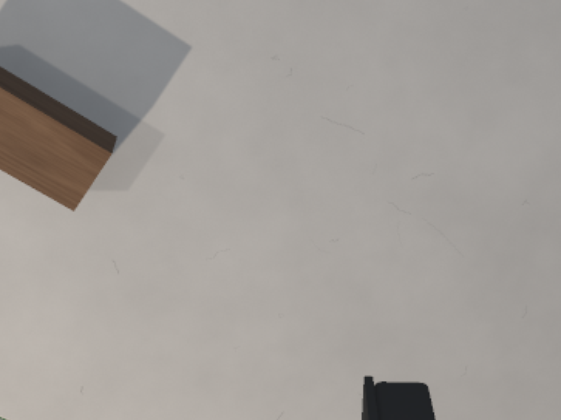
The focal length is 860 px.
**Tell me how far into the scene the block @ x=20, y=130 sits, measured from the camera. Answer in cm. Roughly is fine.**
40 cm.

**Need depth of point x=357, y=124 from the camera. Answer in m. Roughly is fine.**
0.44 m.

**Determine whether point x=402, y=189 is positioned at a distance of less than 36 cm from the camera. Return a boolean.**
False

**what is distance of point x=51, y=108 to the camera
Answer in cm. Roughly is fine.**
41 cm.

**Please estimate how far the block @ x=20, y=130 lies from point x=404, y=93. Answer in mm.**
190 mm.

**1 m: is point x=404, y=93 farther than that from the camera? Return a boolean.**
False

